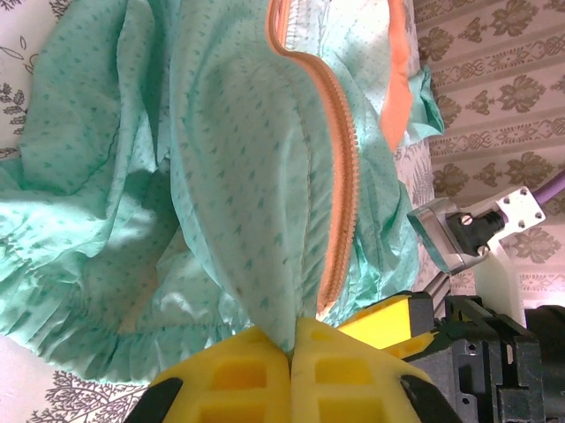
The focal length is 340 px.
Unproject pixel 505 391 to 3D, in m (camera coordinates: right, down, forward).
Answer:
(0.097, 0.080, 0.151)

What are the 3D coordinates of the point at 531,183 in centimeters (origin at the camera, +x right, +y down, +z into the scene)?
(44.9, -5.2, 62.0)

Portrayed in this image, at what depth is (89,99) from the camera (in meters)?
0.145

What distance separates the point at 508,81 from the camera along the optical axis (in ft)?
2.061

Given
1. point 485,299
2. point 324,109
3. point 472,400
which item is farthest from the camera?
point 485,299

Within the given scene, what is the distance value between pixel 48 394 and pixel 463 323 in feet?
0.621

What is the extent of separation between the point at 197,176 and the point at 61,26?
0.103m

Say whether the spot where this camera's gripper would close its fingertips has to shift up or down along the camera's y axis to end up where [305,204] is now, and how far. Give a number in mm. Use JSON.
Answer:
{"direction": "up", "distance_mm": 37}

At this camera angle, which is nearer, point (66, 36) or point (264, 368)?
point (264, 368)

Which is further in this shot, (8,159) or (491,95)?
(491,95)

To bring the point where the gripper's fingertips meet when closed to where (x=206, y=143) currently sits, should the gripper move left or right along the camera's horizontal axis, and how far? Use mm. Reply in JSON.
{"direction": "left", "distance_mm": 27}

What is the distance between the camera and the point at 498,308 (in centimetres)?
18.6

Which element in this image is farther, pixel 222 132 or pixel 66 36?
pixel 66 36

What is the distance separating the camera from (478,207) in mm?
184

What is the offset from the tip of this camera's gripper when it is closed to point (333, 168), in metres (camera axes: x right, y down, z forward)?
(0.012, -0.047, 0.005)

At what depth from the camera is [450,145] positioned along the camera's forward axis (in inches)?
27.41

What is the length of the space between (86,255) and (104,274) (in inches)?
0.58

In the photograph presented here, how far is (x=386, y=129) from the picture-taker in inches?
15.08

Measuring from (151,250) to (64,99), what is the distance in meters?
0.076

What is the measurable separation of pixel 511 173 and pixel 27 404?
74.1 cm

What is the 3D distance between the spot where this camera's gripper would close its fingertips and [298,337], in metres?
0.016

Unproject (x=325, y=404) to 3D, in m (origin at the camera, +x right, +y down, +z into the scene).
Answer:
(0.007, 0.032, 0.058)

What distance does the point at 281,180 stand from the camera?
0.090 m

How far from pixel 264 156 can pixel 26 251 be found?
0.321 feet

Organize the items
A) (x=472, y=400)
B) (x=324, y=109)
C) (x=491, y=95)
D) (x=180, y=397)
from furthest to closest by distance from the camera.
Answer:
(x=491, y=95) > (x=472, y=400) > (x=324, y=109) > (x=180, y=397)

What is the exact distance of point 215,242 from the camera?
8.9cm

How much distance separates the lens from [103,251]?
6.01 inches
